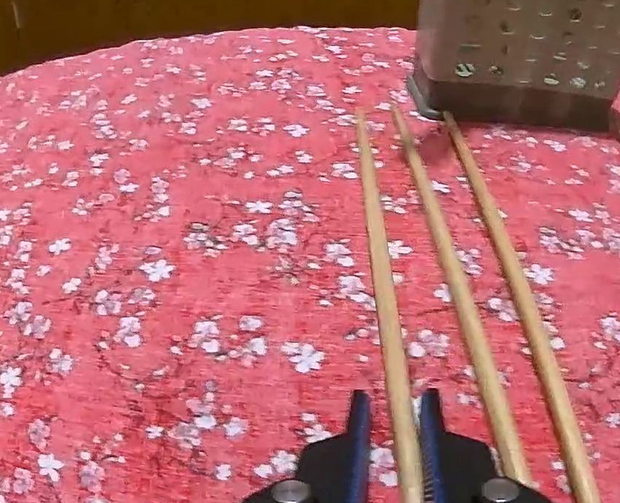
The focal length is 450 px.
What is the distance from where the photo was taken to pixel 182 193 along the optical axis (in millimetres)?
202

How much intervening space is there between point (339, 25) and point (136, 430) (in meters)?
1.363

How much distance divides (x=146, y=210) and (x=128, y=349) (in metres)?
0.071

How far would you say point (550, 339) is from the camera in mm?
140

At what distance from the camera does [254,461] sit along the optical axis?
0.119 metres

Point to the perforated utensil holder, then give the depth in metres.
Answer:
(535, 7), 0.187 metres

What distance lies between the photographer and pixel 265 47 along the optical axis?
0.316 meters

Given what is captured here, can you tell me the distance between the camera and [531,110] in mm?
235

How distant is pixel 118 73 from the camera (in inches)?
12.07

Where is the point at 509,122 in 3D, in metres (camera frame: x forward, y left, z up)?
(0.242, -0.114, 0.079)

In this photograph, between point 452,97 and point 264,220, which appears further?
point 452,97

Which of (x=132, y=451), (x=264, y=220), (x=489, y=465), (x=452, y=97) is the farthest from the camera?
(x=452, y=97)

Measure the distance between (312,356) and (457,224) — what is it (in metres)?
0.085

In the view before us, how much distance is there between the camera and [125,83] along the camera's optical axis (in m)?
0.293

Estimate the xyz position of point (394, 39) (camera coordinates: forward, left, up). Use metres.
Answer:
(0.323, -0.060, 0.167)

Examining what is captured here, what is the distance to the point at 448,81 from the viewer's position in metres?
0.227

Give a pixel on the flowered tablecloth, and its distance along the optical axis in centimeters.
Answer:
[103,292], 16.4 centimeters

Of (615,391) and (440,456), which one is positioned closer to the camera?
(440,456)

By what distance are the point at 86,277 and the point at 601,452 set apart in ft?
0.654
